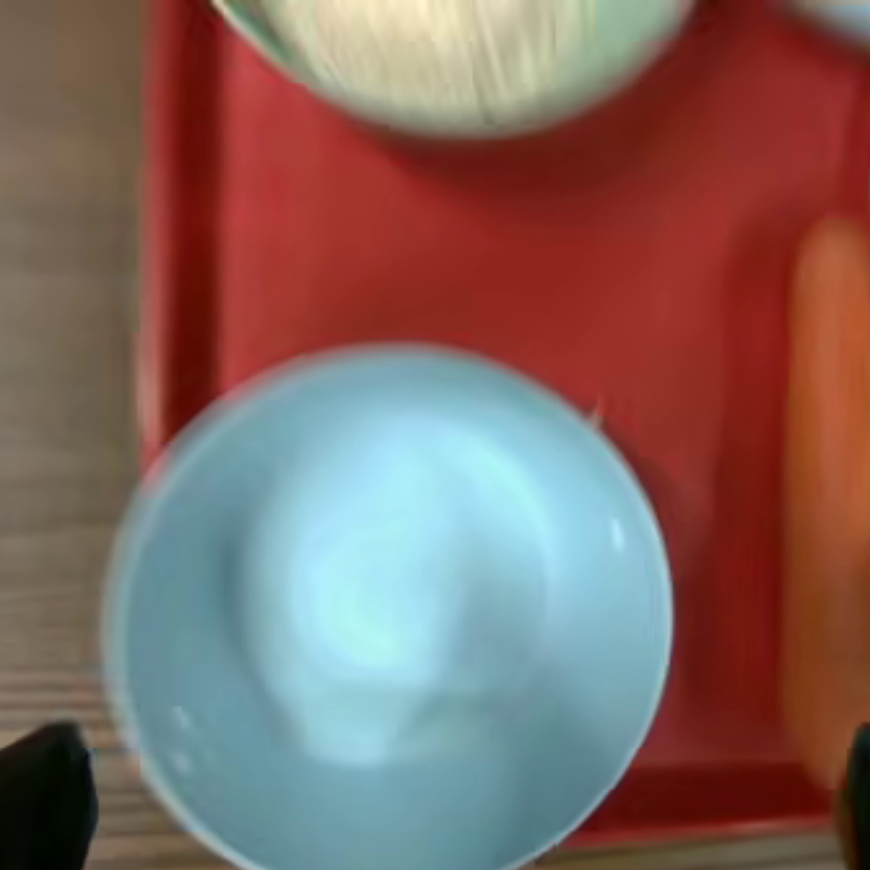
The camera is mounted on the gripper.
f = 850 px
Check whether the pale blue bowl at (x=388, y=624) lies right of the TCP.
No

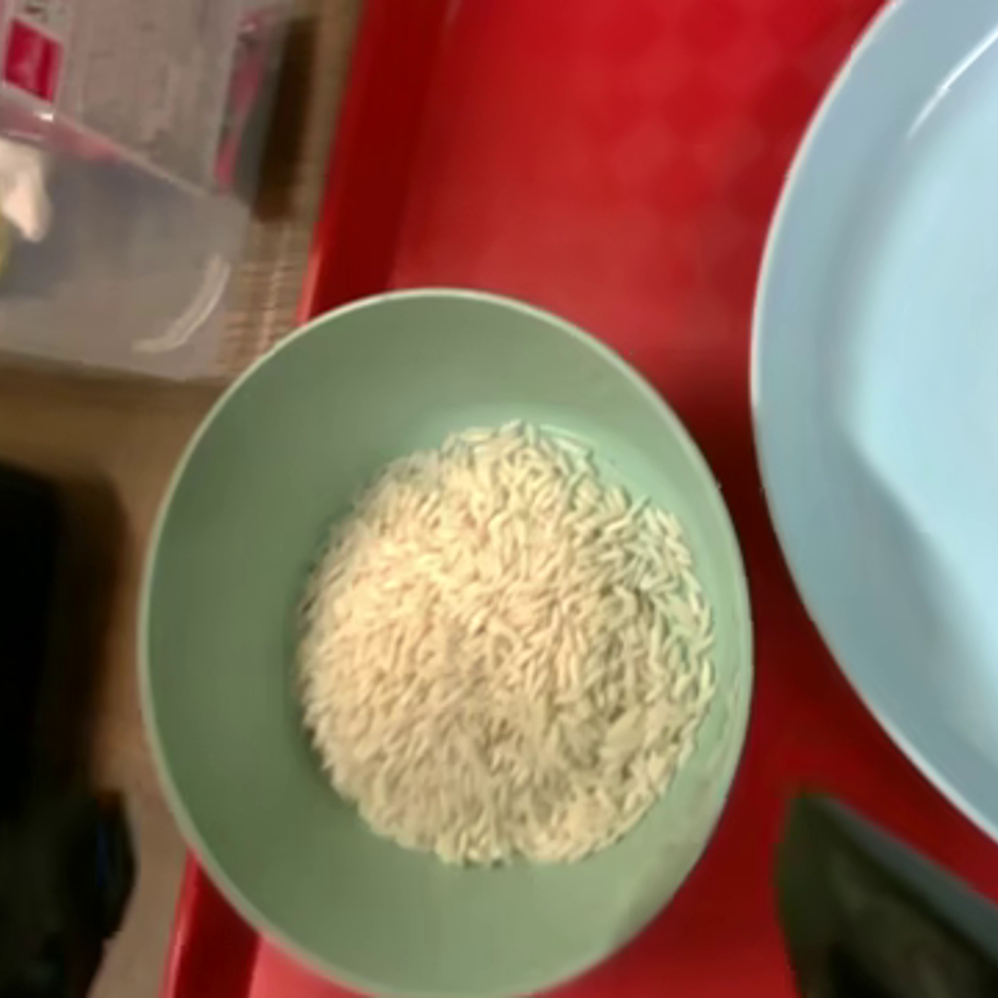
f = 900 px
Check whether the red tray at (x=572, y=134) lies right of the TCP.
Yes

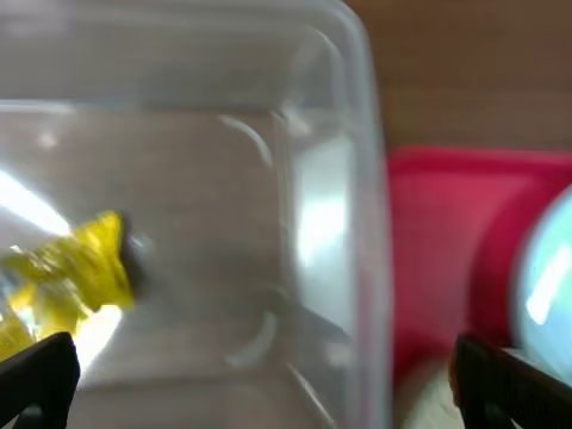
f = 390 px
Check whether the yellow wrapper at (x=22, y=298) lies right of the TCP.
No

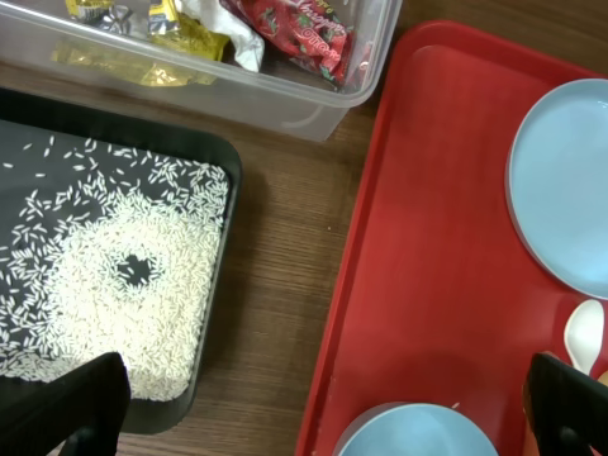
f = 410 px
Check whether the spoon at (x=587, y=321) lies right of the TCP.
Yes

